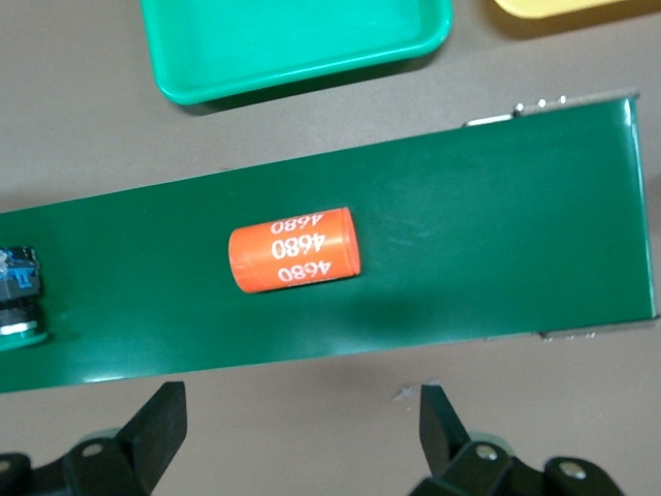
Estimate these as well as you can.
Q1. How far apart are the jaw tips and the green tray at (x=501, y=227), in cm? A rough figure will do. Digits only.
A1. 19

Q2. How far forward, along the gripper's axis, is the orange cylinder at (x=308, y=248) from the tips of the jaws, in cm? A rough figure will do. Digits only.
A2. 10

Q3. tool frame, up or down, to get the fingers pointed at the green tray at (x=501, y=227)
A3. up

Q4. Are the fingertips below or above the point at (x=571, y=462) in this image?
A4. above

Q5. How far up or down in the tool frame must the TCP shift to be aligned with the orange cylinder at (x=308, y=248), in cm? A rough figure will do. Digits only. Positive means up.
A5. 5

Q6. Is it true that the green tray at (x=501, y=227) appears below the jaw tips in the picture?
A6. no

